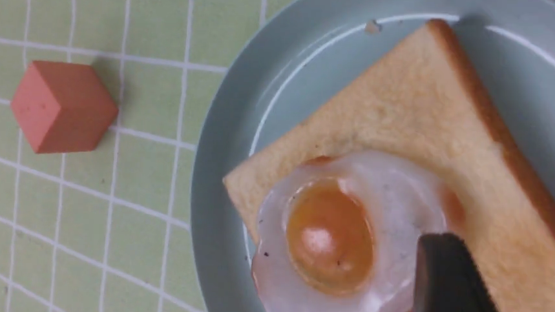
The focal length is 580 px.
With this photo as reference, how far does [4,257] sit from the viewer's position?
403 mm

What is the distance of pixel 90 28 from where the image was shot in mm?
334

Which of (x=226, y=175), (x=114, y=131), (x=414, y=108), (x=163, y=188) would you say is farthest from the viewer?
(x=114, y=131)

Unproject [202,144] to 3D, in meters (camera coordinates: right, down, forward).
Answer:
(-0.033, -0.005, 0.257)

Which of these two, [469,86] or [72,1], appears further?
[72,1]

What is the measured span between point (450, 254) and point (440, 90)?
3.89 inches

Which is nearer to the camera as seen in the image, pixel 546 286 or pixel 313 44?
pixel 546 286

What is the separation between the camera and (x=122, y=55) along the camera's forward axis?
1.046 ft

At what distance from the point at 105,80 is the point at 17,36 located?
95 millimetres

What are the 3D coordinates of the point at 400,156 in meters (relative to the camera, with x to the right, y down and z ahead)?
(0.043, 0.000, 0.203)

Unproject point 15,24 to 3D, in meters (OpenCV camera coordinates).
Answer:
(-0.168, -0.085, 0.381)

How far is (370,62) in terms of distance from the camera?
225mm

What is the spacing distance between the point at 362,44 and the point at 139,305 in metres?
0.190

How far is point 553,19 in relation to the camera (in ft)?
0.564

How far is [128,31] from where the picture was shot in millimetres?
315

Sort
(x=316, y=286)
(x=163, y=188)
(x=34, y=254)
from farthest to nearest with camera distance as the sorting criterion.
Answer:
1. (x=34, y=254)
2. (x=163, y=188)
3. (x=316, y=286)

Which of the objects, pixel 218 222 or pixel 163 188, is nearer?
pixel 218 222

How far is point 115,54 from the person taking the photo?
1.059ft

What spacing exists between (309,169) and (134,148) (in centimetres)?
13.0

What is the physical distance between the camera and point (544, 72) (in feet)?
0.610

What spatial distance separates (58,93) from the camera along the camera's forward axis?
302 mm

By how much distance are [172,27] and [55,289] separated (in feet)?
0.605

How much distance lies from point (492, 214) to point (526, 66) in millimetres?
50
